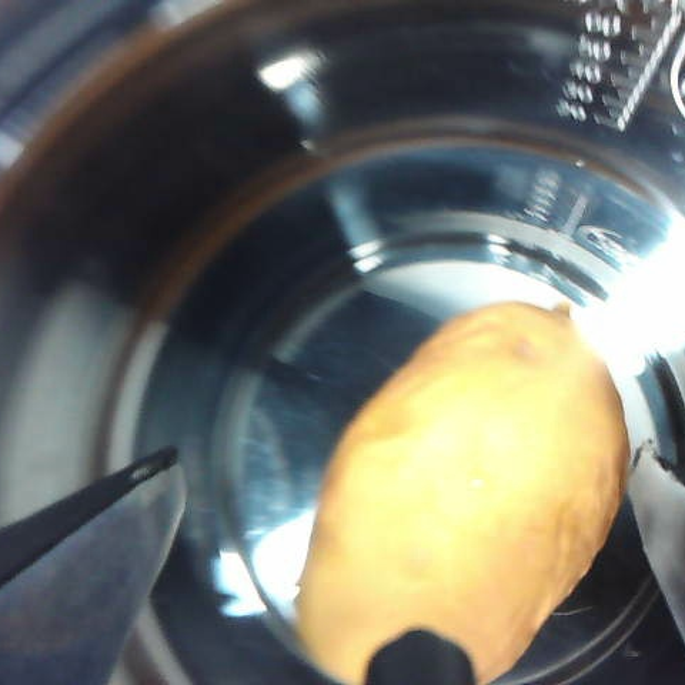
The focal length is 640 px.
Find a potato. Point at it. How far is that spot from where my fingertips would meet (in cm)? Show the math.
Where the fingertips would meet: pixel (408, 464), depth ≈ 13.4 cm
Potato: pixel (473, 488), depth ≈ 11.8 cm
Forward = object depth − fingertip depth = 11.8 − 13.4 = -1.6 cm
Right of the fingertips ≈ 1.2 cm
Down from the fingertips ≈ 0.1 cm
Total distance = √(forward² + right² + down²) = √((-1.6)² + 1.2² + 0.1²) = 2.0 cm
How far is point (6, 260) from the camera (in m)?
0.137
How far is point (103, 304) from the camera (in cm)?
16.3
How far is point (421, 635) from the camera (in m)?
0.109
